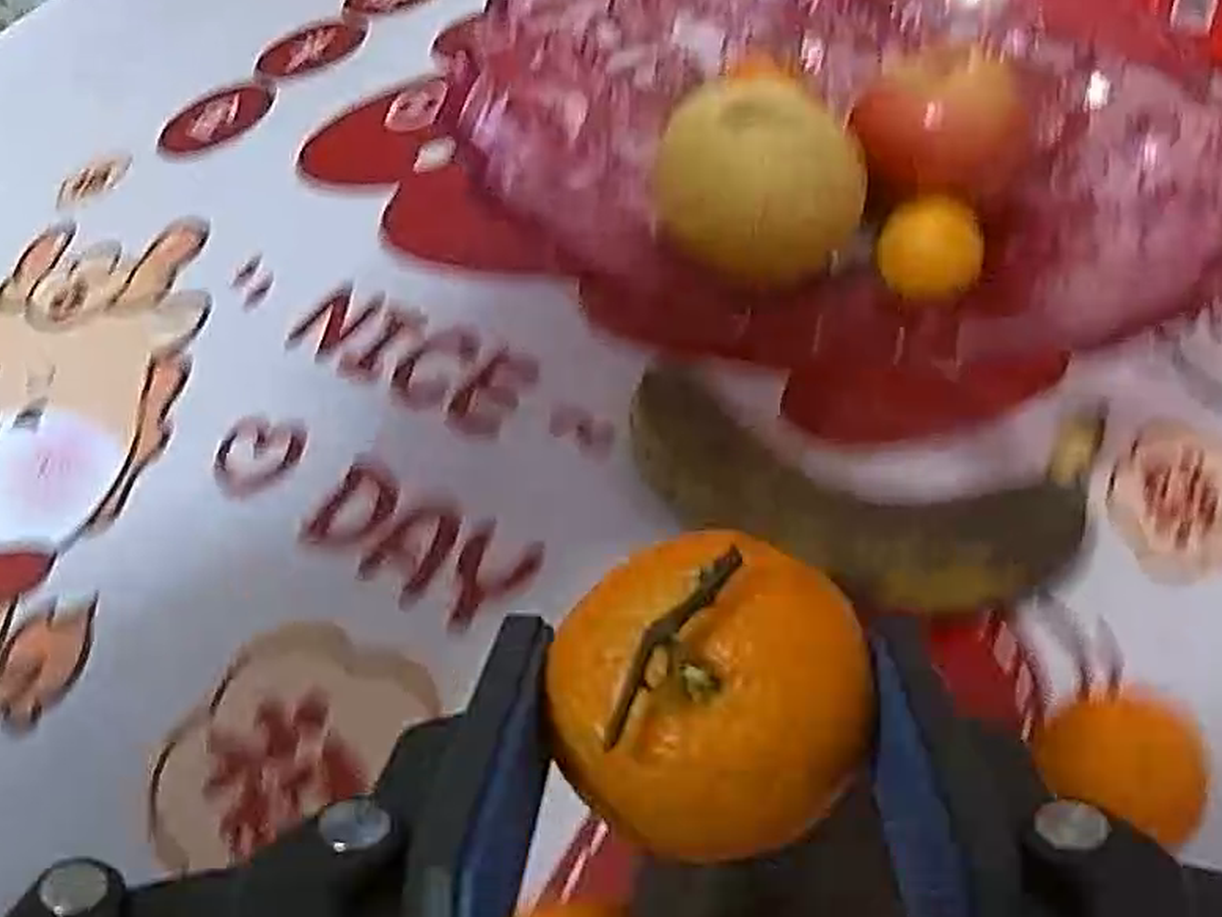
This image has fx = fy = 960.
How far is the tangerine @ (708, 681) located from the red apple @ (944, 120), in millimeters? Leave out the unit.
251
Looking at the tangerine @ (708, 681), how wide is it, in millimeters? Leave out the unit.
38
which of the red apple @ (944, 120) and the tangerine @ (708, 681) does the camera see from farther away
red apple
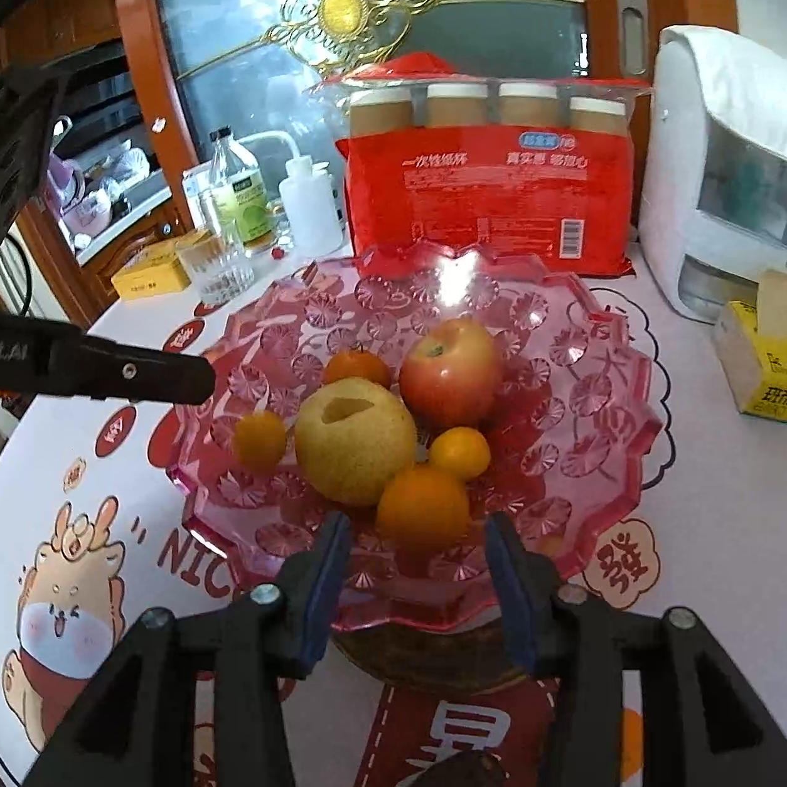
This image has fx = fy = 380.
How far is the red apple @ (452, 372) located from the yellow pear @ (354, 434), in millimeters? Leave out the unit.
67
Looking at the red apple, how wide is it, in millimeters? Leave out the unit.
58
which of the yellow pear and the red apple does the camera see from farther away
red apple
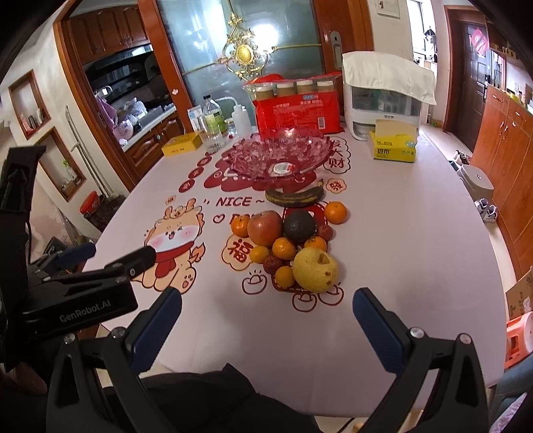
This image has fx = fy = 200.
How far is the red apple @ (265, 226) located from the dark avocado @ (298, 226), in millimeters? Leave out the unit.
58
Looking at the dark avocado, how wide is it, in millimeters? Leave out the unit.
57
